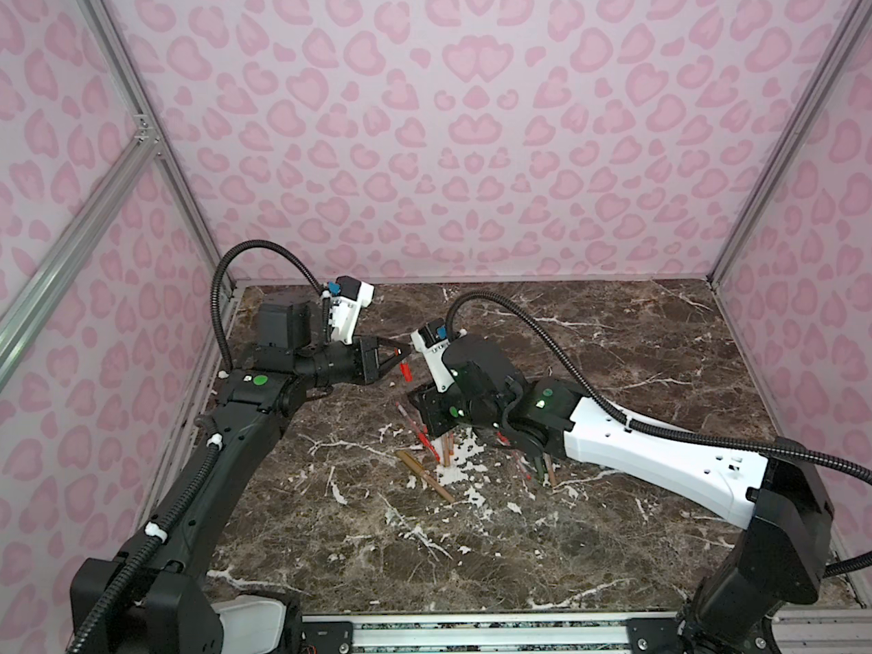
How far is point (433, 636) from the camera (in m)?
0.772
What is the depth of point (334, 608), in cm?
78.8
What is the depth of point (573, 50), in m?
0.881
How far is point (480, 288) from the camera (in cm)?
122.2
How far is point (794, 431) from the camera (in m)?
1.015
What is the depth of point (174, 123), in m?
0.960
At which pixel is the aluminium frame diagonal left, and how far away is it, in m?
(93, 211), 0.787 m
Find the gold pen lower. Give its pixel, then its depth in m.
(412, 464), 0.932 m
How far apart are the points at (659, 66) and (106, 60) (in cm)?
93.0
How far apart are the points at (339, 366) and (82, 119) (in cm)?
57.7
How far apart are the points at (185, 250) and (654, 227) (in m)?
1.036
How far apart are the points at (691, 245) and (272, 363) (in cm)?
100.4
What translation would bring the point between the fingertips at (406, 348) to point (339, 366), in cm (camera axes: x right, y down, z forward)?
-8.1, 1.9, -9.3
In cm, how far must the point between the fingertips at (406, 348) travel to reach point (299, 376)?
19.6
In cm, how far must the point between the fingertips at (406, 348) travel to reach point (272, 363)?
21.3
